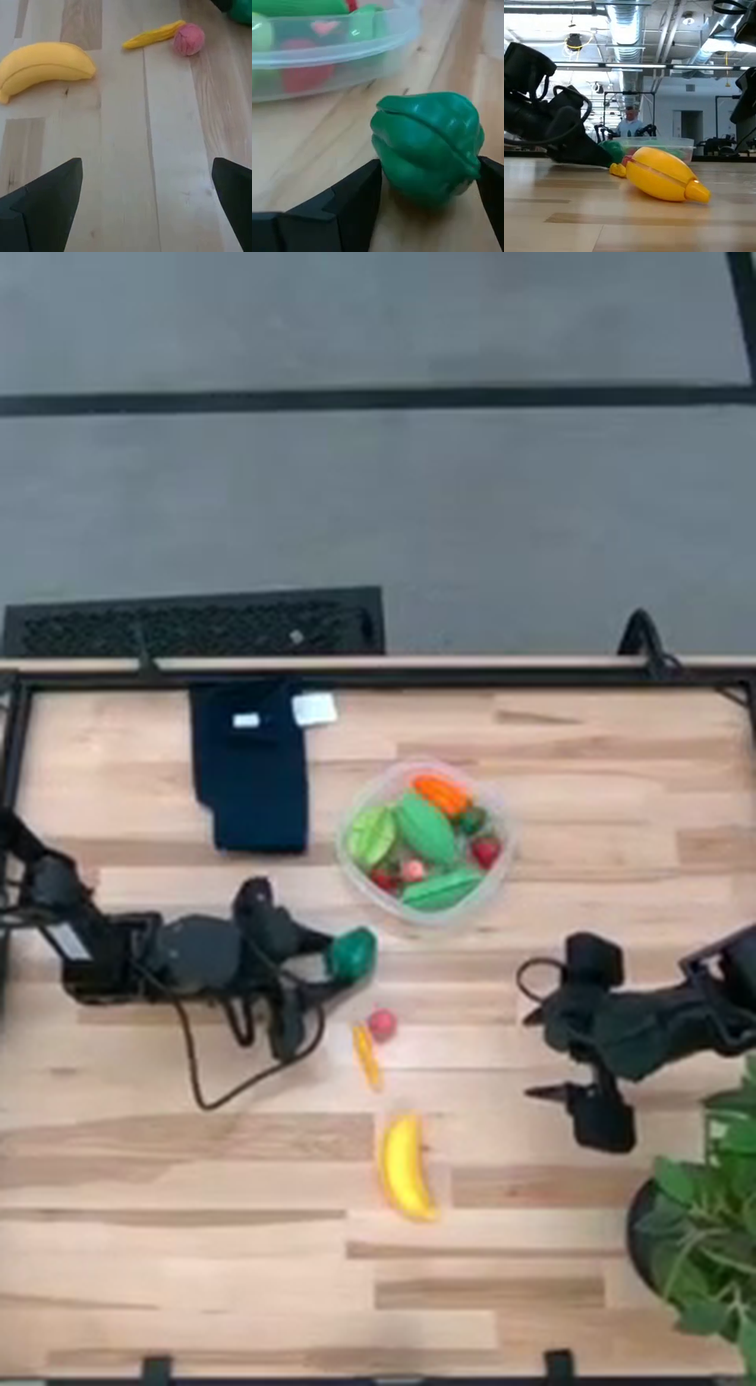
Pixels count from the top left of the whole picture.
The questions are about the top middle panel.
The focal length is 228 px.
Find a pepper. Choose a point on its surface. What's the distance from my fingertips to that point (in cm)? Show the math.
Where the fingertips would meet: pixel (428, 168), depth ≈ 11.0 cm
Pepper: pixel (427, 146), depth ≈ 8.4 cm
Ahead = object depth - fingertip depth = 8.4 - 11.0 = -2.6 cm
Right of the fingertips ≈ -0.3 cm
Down from the fingertips ≈ -1.2 cm
Total distance = √(ahead² + right² + down²) = √((-2.6)² + (-0.3)² + (-1.2)²) = 2.9 cm
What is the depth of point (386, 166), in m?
0.09
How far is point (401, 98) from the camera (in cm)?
9.6
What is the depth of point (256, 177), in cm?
10.5
